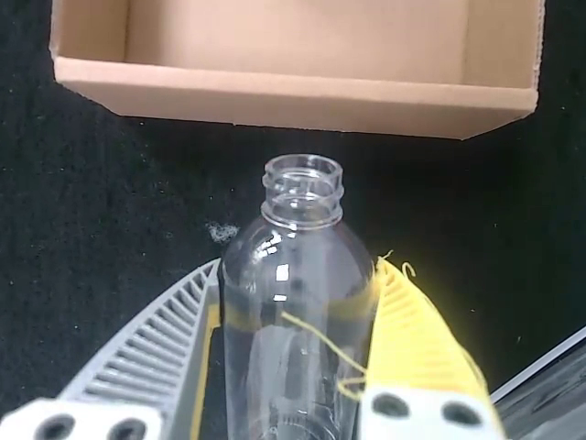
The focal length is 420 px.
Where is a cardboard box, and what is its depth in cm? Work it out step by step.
Position in the image: (293, 96)
Opposite edges: (54, 69), (538, 69)
Apparent size = 538 - 54 = 484 px
Actual size ~ 15.9 cm
Distance = focal length * actual size / apparent size = 420 * 15.9 / 484 = 13.8 cm
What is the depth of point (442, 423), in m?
0.071
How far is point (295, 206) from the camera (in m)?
0.110
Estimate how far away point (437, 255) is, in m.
0.190
